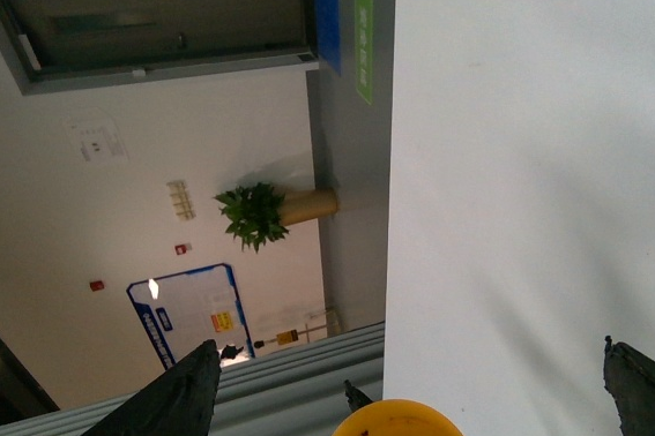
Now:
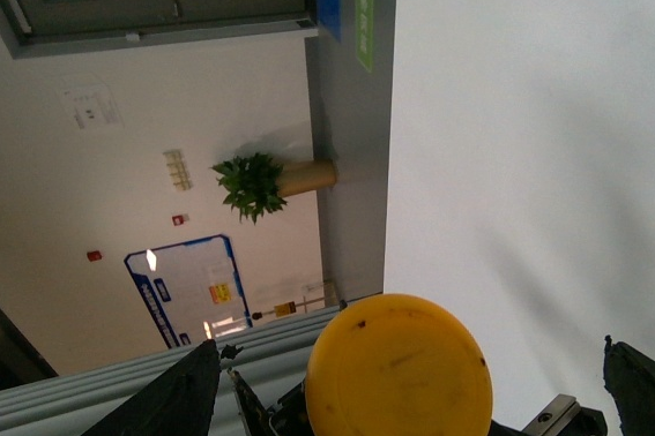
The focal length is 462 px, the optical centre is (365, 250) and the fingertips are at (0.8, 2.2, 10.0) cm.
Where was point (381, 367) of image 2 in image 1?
out of view
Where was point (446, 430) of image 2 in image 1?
out of view
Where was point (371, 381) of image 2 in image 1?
out of view
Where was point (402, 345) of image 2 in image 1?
out of view
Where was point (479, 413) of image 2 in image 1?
out of view
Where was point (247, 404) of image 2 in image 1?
out of view
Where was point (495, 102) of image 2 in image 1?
[488, 164]
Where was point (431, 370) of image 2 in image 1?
out of view
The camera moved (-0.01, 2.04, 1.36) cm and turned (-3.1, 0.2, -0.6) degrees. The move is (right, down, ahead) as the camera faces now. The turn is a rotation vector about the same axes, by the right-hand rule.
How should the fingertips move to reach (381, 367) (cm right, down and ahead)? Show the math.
Same point in image 1: out of view, so can't triangulate
Estimated depth ≈ 8.6 cm
Right of the camera = (x - centre x) * depth / focal length = (381 - 365) * 8.6 / 462 = 0.3 cm
Down from the camera = (y - centre y) * depth / focal length = (367 - 250) * 8.6 / 462 = 2.2 cm
From the fingertips = (right, down, depth) - fingertips = (0.3, 2.2, 8.6) - (0.8, 2.2, 10.0) = (-0.5, 0.0, -1.4) cm
If I closed now, would that point be between the fingertips? yes
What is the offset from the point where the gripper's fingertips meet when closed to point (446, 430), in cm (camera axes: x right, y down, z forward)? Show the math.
Same point in image 1: out of view, so can't triangulate
Estimated depth ≈ 8.4 cm
Right of the camera = (x - centre x) * depth / focal length = (446 - 365) * 8.4 / 462 = 1.5 cm
Down from the camera = (y - centre y) * depth / focal length = (430 - 250) * 8.4 / 462 = 3.3 cm
From the fingertips = (right, down, depth) - fingertips = (1.5, 3.3, 8.4) - (0.8, 2.2, 10.0) = (0.7, 1.1, -1.6) cm
If I closed now, would that point be between the fingertips? yes
